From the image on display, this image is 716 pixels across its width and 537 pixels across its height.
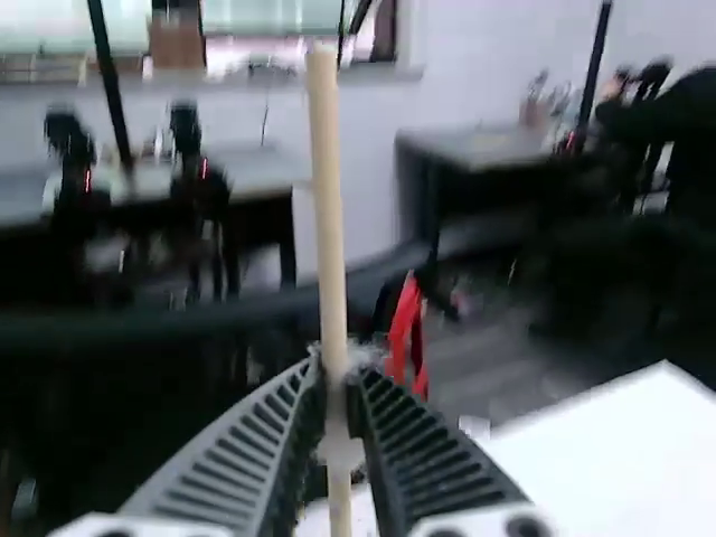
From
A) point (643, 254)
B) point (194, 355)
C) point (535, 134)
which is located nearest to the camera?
point (194, 355)

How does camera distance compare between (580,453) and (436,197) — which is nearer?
(580,453)

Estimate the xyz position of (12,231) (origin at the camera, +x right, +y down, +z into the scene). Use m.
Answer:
(-0.820, -0.095, 1.204)

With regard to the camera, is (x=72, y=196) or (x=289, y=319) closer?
(x=289, y=319)

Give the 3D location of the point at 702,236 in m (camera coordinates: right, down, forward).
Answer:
(1.001, -0.100, 1.475)

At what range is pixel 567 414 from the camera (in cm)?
59.0

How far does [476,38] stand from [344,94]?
685 mm

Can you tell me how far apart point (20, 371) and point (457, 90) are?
2.249 metres

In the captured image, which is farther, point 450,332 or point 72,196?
point 450,332

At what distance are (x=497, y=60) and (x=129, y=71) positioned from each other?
1.610m

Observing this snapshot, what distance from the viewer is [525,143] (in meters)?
2.191

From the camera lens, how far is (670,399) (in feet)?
2.003

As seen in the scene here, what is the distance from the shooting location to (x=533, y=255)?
242.6cm

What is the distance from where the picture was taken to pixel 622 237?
1724 mm

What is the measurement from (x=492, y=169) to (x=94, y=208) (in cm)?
143.4

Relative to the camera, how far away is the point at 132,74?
1.820m

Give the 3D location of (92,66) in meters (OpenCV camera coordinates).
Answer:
(-0.938, -0.721, 1.789)

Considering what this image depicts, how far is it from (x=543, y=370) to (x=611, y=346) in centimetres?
27.8

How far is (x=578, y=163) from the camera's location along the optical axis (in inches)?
80.45

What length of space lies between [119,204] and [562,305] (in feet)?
5.452

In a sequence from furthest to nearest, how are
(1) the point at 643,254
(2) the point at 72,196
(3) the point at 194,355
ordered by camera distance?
(1) the point at 643,254 > (2) the point at 72,196 > (3) the point at 194,355

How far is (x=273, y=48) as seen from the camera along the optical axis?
2133mm

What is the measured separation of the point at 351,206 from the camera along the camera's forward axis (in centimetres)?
238.1
